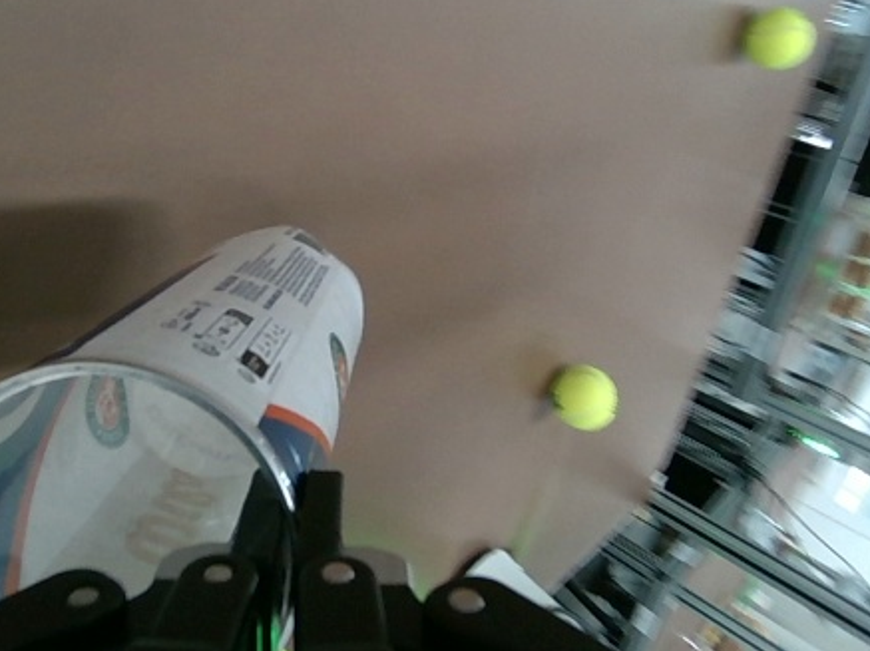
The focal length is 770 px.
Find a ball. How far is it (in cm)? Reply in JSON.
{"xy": [584, 393], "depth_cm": 80.1}
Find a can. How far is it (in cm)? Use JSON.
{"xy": [110, 458], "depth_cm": 21.9}
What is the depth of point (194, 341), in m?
0.17
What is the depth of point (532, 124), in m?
0.60
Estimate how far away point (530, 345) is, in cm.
75.1
